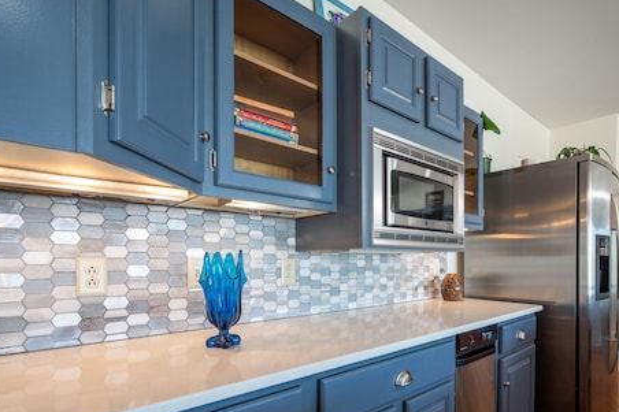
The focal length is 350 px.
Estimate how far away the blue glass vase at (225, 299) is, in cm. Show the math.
Endpoints: (219, 252), (224, 348)
Physical size ≈ 29.4 cm
Apparent size = √((224 − 219)² + (348 − 252)²) = 96 px
Depth = focal length × physical size / apparent size = 350 × 29.4 / 96 = 107.2 cm
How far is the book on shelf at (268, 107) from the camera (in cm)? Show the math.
Endpoints: (233, 99), (294, 117)
Physical size ≈ 24.6 cm
Apparent size = √((294 − 233)² + (117 − 99)²) = 64 px
Depth = focal length × physical size / apparent size = 350 × 24.6 / 64 = 134.5 cm
